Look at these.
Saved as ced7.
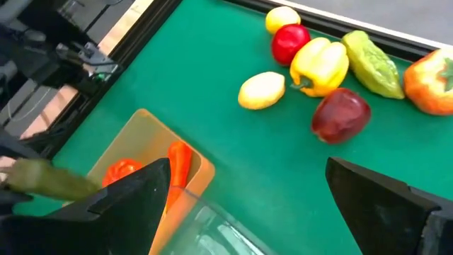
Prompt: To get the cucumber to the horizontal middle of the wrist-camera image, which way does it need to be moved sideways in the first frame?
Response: Right

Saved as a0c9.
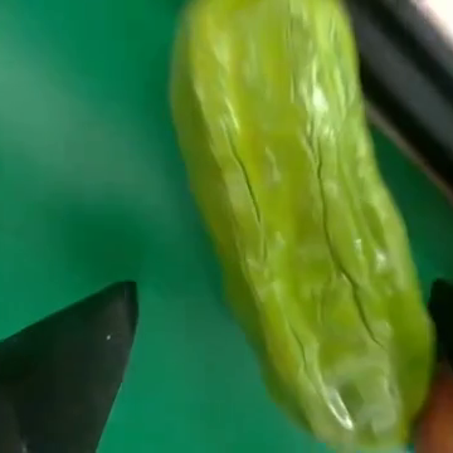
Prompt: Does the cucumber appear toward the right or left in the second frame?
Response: Right

